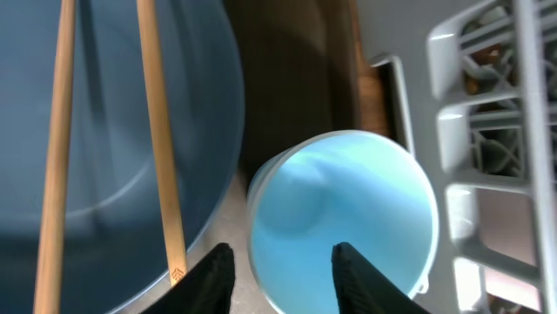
| distance from the surface at <36, 64> to the surface at <57, 279> | 0.112 metres |
| front-most of the surface at <57, 279>, the light blue cup at <349, 205> | the surface at <57, 279> |
| range the light blue cup at <349, 205> to the dark blue plate at <104, 104> | 0.147 metres |
| lens-to-dark blue plate at <104, 104> distance | 0.156 metres |
| camera range to the surface at <283, 185> | 0.178 metres |
